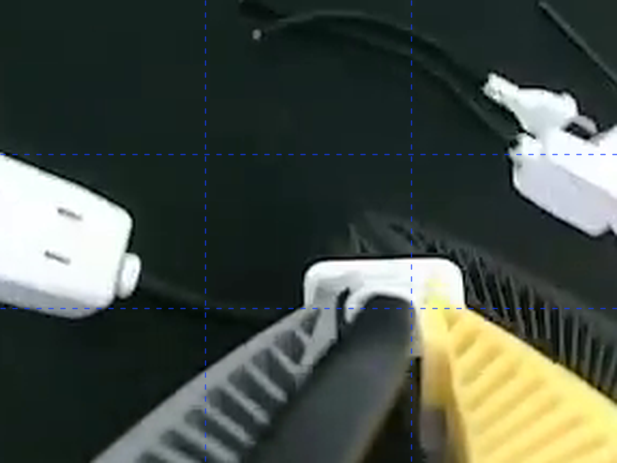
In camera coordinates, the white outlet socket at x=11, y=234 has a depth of 255 millimeters.
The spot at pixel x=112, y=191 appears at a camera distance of 295 millimeters.
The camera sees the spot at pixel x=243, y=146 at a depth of 327 millimeters.
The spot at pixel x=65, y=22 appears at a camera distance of 303 millimeters.
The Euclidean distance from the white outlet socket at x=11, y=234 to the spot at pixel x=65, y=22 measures 80 millimeters.
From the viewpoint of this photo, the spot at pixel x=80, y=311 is 272 millimeters away.
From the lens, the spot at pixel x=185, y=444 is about 101 millimeters away.
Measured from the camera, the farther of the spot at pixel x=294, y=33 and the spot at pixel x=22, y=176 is the spot at pixel x=294, y=33.
